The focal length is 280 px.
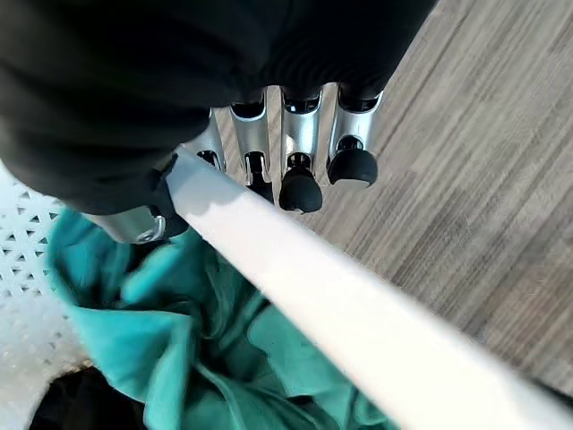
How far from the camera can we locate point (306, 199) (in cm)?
13.1

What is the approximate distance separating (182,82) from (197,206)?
0.139 ft

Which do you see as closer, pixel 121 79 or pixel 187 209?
pixel 121 79

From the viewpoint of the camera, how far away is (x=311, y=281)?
65mm

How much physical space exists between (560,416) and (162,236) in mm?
102

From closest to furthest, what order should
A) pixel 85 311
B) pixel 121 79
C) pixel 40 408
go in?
1. pixel 121 79
2. pixel 85 311
3. pixel 40 408

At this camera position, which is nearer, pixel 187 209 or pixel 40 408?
pixel 187 209

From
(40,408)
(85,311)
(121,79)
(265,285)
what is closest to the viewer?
(121,79)

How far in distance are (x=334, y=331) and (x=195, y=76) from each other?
0.185 feet

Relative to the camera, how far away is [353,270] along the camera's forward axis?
61mm

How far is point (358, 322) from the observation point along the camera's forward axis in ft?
0.190

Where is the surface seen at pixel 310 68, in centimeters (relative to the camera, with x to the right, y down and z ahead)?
(0.9, -3.8, 6.7)

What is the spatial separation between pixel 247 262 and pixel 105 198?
37 mm

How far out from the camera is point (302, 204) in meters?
0.131

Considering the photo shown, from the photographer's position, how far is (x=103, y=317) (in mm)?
123

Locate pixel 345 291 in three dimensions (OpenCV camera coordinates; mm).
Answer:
(16, 14, 60)

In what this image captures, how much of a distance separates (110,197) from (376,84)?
0.263ft

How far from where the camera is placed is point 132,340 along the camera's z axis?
12.3 cm

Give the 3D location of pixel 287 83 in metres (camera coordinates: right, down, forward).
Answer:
(0.004, -0.037, 0.072)

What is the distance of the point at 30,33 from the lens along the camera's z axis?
35 mm

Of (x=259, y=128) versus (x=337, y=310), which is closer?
(x=337, y=310)

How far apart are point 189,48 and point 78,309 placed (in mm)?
126

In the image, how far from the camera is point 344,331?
0.059 meters
